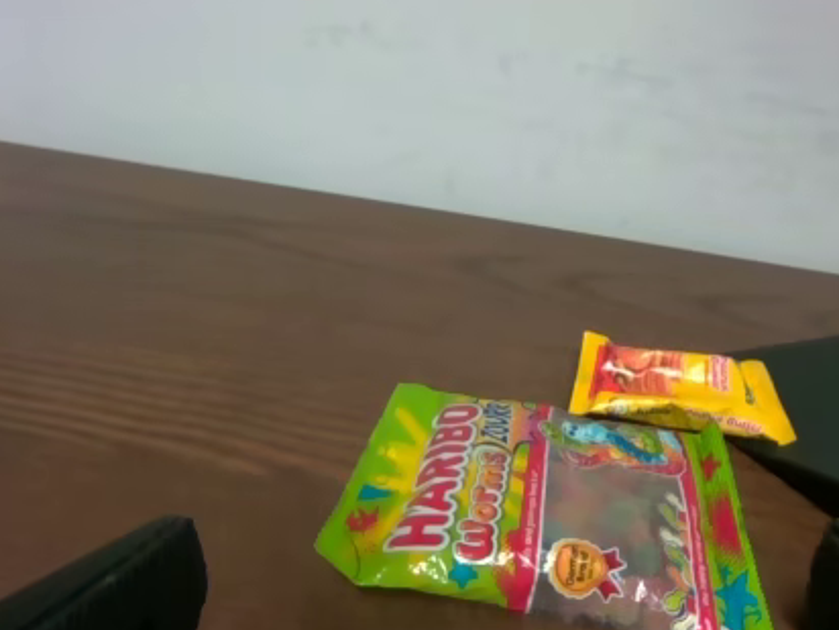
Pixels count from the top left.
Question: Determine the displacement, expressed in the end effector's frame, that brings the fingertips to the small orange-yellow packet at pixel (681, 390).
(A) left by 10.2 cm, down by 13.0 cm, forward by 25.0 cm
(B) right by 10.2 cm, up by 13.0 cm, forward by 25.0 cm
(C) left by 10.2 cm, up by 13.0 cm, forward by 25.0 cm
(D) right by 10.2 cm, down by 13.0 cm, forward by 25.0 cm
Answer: D

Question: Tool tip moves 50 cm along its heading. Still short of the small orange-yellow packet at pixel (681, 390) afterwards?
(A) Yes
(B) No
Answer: B

